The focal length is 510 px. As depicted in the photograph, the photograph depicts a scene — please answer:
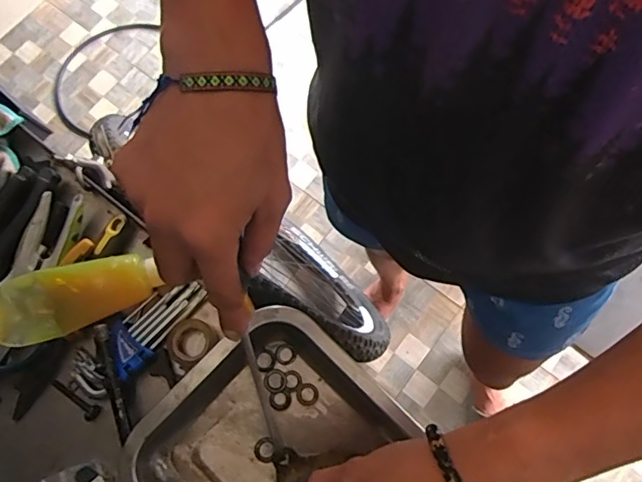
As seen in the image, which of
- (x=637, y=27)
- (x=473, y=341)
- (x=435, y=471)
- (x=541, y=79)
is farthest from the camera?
(x=473, y=341)

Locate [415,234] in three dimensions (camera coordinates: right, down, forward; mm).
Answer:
(93, -6, 500)

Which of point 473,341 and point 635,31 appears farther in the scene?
point 473,341

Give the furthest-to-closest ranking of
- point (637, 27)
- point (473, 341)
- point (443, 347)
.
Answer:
1. point (443, 347)
2. point (473, 341)
3. point (637, 27)

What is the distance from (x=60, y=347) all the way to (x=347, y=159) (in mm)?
304

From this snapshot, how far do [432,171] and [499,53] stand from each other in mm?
127

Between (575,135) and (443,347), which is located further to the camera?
(443,347)

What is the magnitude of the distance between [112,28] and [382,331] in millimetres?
1329

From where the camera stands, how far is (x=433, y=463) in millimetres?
288

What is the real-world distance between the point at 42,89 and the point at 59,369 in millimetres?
1388

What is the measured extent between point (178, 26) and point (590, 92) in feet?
0.693

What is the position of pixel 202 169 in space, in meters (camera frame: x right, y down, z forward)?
(-0.060, -0.036, 0.257)

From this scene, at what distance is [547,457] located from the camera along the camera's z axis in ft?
0.901

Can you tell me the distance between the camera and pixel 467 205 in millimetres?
396

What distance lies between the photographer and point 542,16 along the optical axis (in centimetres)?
23.4

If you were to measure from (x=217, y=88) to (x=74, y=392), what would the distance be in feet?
1.085

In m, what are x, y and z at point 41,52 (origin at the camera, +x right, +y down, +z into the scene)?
(-0.876, -0.591, 1.600)

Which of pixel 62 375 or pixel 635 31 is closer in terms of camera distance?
pixel 635 31

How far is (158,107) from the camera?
27.1 cm

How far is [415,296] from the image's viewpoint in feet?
4.496

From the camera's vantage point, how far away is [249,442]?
0.427 metres

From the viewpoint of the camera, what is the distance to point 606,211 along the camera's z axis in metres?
0.341

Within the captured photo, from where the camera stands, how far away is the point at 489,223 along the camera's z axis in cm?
40.8
